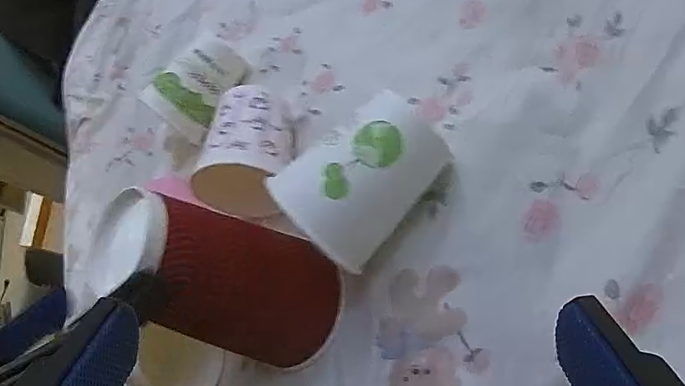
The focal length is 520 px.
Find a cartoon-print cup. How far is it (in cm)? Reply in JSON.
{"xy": [355, 186], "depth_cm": 24.8}
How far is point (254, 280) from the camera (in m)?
0.251
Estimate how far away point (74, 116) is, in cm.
63.5
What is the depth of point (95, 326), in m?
0.095
